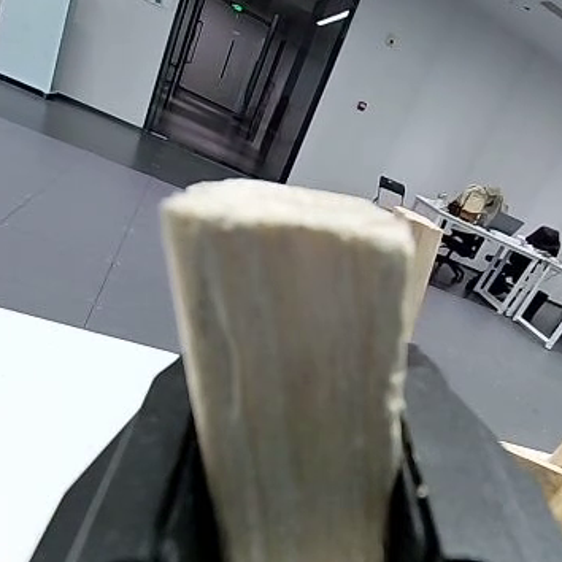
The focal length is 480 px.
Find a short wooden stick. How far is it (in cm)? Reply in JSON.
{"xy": [291, 277], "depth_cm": 5.4}
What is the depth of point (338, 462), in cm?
6.1
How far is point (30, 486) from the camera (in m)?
0.289
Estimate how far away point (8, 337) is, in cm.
39.1
